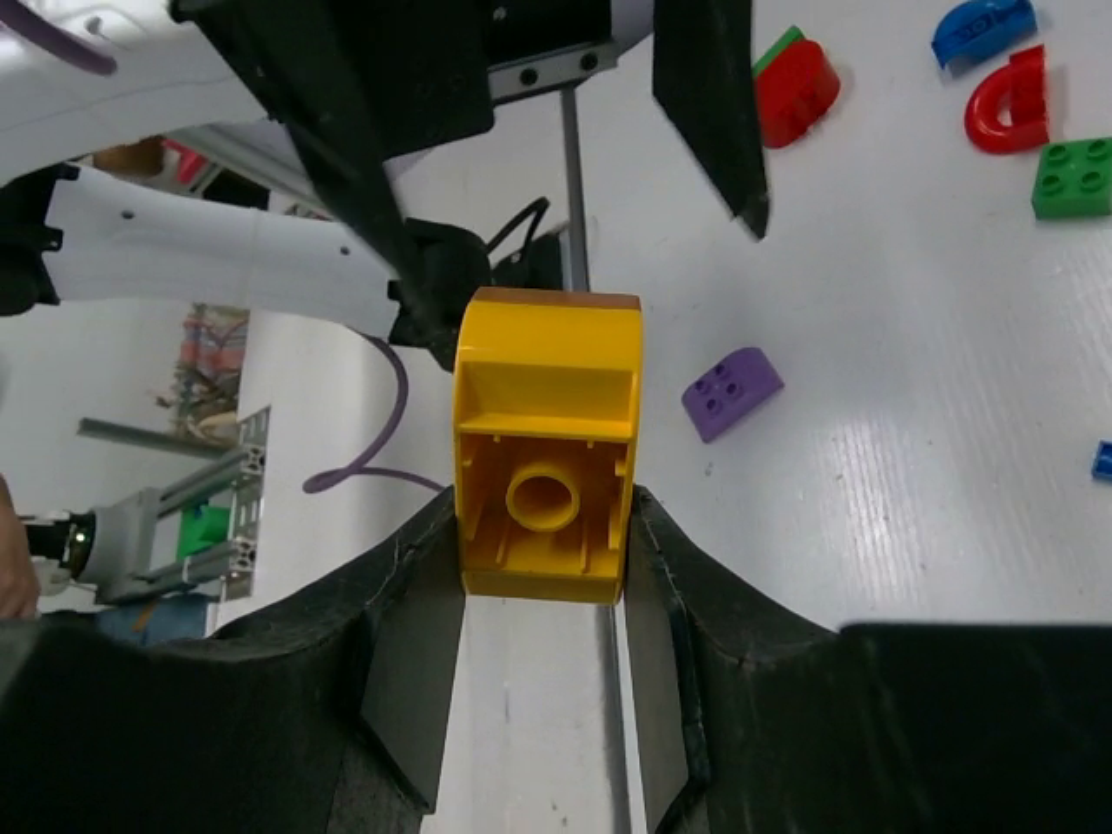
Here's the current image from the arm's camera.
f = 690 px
Using top-left origin pixel coordinates, which of the purple brick at (742, 381) or the green lego at (1074, 169) has the maximum vertical coordinate? the purple brick
Using the usual image convention with the origin at the top-left corner, which has a greater row index: the green lego at (1074, 169) or the purple brick at (742, 381)? the purple brick
Slicing the image top to bottom at a point between the purple brick at (742, 381) and the green lego at (1074, 169), would the green lego at (1074, 169) be in the right or left half? right
